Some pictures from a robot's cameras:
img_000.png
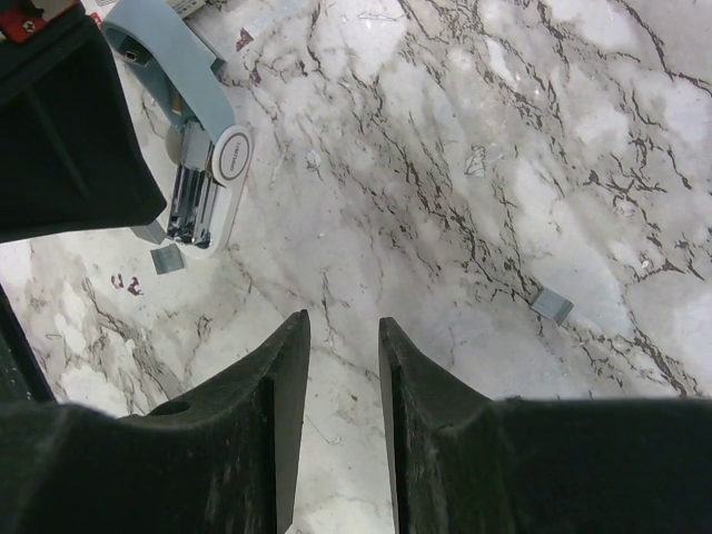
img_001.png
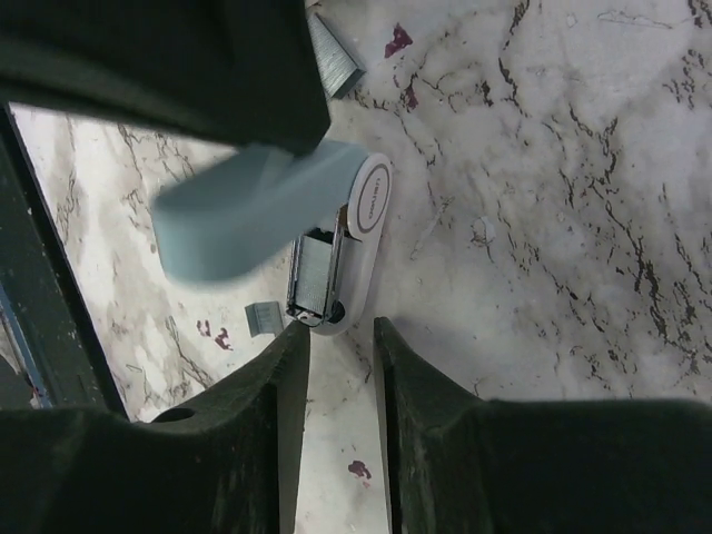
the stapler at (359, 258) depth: 0.139 m.
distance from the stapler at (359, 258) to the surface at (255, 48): 0.074 m.
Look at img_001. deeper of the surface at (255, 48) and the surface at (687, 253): The surface at (687, 253).
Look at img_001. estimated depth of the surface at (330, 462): 0.177 m.
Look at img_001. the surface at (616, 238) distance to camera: 0.114 m.
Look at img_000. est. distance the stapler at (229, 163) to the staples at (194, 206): 0.026 m.
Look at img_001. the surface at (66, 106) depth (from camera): 0.072 m.
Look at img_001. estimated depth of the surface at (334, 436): 0.173 m.
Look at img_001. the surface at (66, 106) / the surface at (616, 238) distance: 0.126 m.
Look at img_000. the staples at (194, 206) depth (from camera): 0.193 m.
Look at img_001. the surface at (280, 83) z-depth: 0.084 m.
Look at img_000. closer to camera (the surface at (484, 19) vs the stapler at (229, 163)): The surface at (484, 19).
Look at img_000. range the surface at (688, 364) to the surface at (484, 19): 0.150 m.
